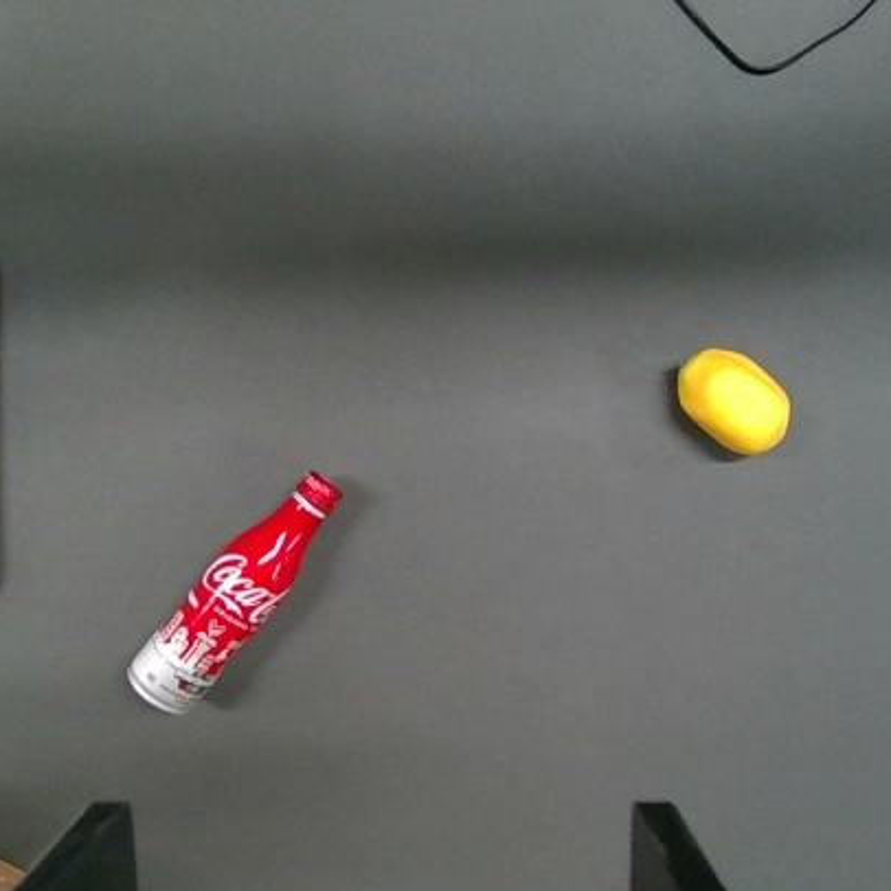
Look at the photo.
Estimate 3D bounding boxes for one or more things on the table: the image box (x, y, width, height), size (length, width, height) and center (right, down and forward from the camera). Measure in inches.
1. yellow lemon: [678, 349, 112, 105], [3.1, 2.1, 1.7], [7.7, -1.2, 23.3] in
2. red coca-cola bottle: [127, 472, 215, 241], [7.7, 2.0, 1.7], [-5.6, 4.0, 22.7] in

